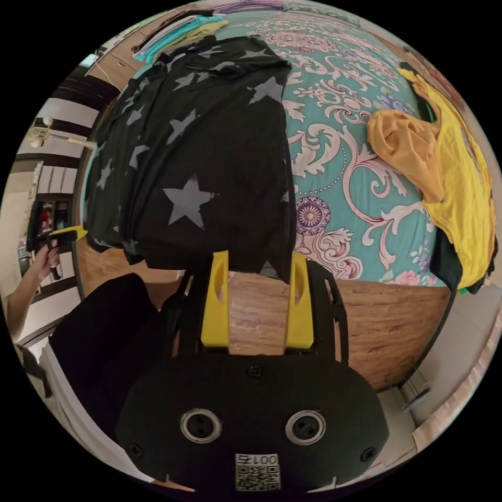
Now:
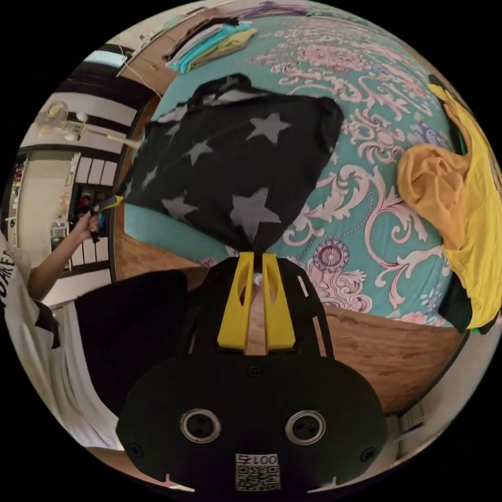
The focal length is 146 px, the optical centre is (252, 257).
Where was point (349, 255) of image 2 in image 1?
[330, 212]
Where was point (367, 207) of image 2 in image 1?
[342, 162]
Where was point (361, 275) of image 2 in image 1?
[346, 234]
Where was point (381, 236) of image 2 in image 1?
[361, 190]
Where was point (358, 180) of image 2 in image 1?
[329, 137]
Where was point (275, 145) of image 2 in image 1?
[239, 109]
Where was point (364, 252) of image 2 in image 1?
[345, 208]
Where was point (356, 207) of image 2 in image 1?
[330, 162]
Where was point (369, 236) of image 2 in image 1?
[348, 191]
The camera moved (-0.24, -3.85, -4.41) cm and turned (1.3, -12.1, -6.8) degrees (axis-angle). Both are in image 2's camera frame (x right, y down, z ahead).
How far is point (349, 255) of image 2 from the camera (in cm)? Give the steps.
Match in image 1: (330, 212)
Lens distortion: too large to triangulate
Depth ≈ 19.3 cm
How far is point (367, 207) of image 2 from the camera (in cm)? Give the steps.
Match in image 1: (342, 162)
Lens distortion: too large to triangulate
Depth ≈ 17.6 cm
